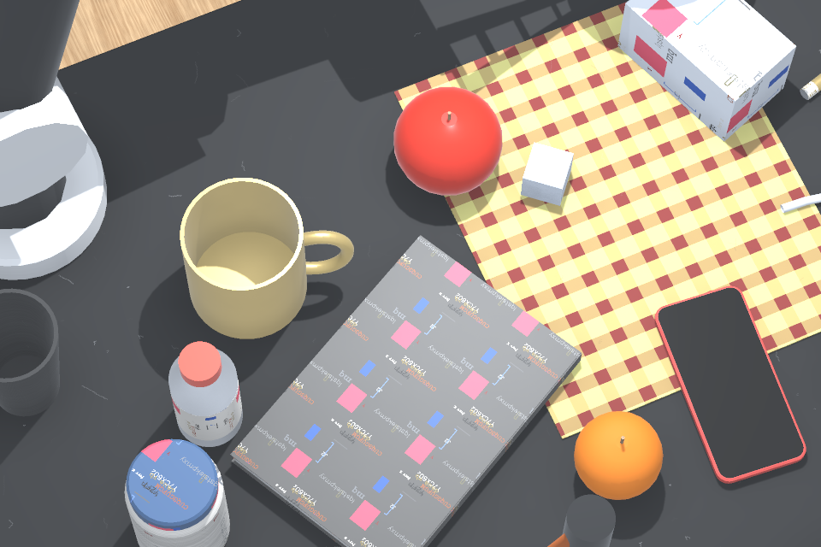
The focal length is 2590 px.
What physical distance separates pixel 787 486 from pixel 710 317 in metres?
0.142

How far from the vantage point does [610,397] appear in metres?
1.946

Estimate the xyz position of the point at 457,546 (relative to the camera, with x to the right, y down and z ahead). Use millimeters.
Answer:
(34, 201, 1901)

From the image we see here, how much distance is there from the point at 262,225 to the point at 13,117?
0.258 meters

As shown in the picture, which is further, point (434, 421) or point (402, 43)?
point (402, 43)

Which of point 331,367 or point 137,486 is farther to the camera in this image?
point 331,367

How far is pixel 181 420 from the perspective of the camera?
189.5 centimetres

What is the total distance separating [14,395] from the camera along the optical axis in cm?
187.5

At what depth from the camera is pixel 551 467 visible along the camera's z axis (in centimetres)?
192.6

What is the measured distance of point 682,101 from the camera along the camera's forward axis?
203.5 cm

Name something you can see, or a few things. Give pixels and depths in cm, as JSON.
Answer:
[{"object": "bottle", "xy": [205, 395], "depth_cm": 184.6}, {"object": "jar", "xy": [176, 497], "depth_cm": 179.9}]

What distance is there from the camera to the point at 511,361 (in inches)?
76.32

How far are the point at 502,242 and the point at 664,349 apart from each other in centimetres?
15.1

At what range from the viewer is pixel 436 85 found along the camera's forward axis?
2.045 metres

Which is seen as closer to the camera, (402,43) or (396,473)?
(396,473)

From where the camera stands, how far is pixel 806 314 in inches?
77.66

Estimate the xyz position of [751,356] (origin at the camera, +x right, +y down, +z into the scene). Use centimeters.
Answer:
(25.7, 6.3, 195.0)

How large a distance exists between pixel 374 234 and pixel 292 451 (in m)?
0.193
